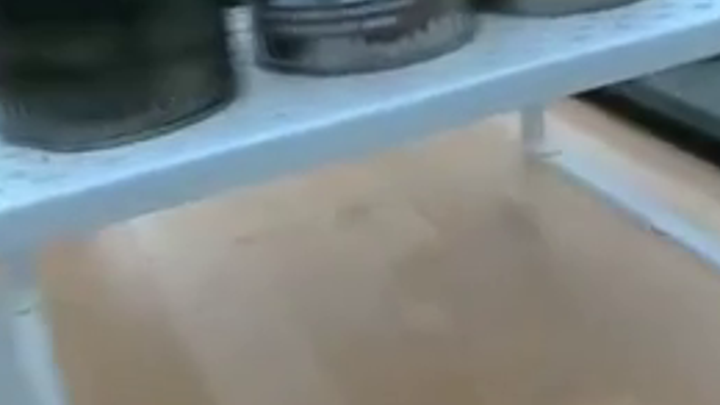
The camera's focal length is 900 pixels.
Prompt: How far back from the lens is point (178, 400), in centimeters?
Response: It's 34.1 centimeters away.

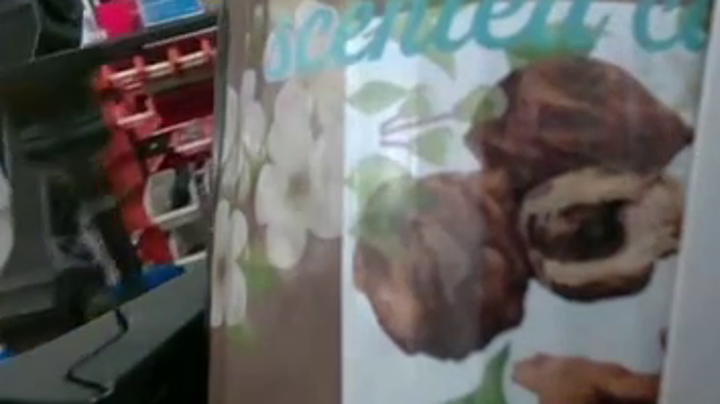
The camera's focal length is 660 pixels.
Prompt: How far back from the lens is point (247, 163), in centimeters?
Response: It's 7.1 centimeters away.

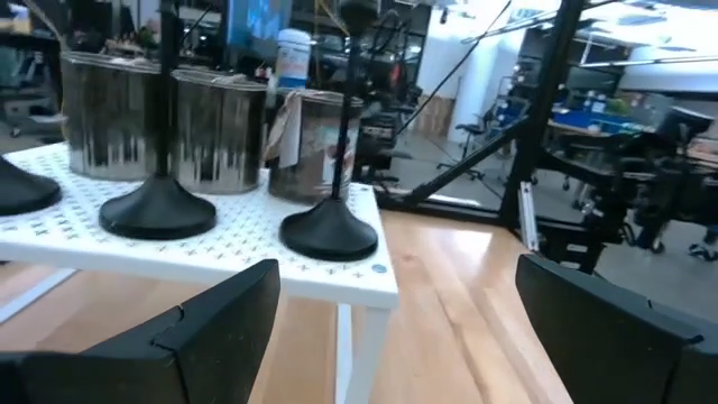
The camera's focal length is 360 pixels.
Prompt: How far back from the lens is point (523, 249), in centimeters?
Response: It's 70.2 centimeters away.

